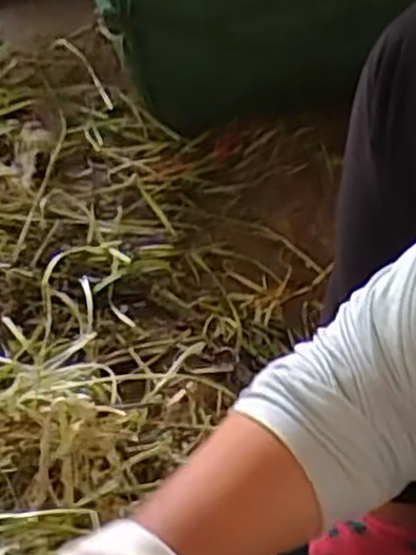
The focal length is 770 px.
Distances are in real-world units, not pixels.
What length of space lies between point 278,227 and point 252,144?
140mm

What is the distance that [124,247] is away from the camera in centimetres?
89.2

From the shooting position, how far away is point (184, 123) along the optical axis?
3.279 ft

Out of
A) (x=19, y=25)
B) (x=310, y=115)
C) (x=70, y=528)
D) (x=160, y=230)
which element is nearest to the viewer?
(x=70, y=528)

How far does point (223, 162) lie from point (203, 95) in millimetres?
84

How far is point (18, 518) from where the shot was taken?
603 millimetres

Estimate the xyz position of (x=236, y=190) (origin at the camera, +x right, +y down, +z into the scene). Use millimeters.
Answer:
(36, -103, 976)

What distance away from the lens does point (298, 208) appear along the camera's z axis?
0.95 meters

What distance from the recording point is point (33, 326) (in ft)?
2.67

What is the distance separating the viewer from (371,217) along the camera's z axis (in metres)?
0.49

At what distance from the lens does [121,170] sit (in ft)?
3.23

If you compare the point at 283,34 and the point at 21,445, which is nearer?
the point at 21,445

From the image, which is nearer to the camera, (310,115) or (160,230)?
(160,230)

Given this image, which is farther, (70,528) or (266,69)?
(266,69)

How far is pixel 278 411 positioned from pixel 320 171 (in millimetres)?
671

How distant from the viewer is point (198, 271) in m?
0.88

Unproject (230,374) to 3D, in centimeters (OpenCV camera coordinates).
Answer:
(2.3, 10.0, 78.0)

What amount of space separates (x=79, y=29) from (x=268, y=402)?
947 mm

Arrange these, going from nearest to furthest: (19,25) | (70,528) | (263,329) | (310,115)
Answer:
(70,528)
(263,329)
(310,115)
(19,25)

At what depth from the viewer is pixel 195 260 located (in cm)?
88.5

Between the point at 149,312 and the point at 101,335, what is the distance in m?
0.06

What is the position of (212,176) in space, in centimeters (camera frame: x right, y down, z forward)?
(0.6, -12.2, 98.4)

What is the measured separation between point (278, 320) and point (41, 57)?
0.54 meters
